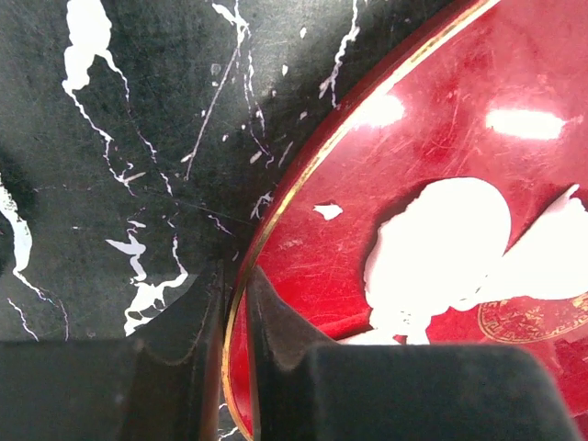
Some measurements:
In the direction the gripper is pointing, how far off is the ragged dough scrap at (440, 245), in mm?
9 mm

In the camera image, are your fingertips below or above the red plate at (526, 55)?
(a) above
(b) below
(b) below

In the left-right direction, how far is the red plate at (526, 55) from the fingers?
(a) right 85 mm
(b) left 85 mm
(a) right 85 mm

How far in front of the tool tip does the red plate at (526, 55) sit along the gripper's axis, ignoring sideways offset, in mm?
28 mm

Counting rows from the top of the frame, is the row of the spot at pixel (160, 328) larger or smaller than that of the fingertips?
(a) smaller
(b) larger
(b) larger

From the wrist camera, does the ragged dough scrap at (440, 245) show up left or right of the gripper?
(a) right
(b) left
(a) right

